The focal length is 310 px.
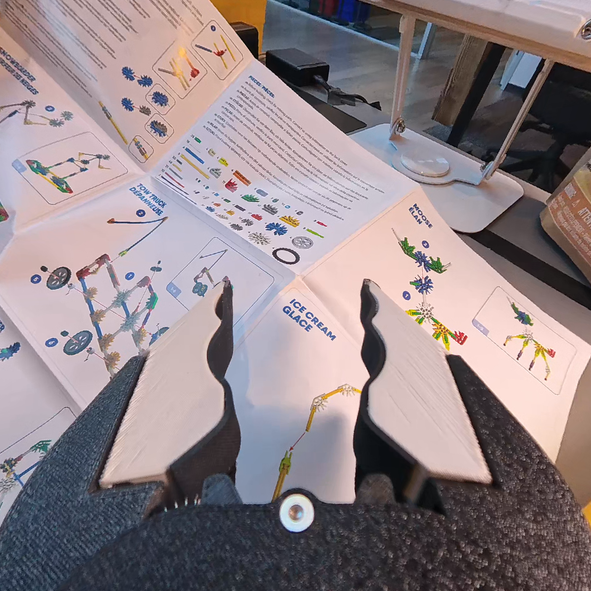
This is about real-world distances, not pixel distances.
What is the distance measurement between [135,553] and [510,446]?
0.073m

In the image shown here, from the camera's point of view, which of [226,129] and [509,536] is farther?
[226,129]

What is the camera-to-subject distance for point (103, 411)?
0.238ft

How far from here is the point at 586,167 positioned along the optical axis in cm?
32.7

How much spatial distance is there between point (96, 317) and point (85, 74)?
0.224m

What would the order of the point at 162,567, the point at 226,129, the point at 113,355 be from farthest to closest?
the point at 226,129 → the point at 113,355 → the point at 162,567

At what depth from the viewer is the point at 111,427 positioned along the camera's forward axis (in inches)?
2.71

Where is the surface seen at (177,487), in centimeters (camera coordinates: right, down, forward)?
(-2.4, 4.0, 6.1)

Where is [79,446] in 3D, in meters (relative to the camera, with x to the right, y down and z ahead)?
(-0.046, 0.033, 0.065)

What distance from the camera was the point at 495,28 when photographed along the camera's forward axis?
0.843 ft

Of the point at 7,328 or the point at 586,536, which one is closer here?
the point at 586,536

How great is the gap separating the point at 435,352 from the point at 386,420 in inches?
1.25

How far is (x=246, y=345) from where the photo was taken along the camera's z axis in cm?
18.4

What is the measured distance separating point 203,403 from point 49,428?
161mm

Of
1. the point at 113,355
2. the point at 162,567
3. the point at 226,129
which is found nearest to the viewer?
the point at 162,567

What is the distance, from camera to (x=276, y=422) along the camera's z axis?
0.160 metres

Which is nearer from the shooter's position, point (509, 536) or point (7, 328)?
point (509, 536)

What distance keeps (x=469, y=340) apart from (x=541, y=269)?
14.3 centimetres

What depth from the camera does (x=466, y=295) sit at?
0.256 metres

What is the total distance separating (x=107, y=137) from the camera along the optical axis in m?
0.292

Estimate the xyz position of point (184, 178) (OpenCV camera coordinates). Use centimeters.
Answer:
(-10.1, -10.5, 28.9)

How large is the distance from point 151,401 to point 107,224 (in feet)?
0.774

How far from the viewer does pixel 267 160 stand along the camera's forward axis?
286 mm
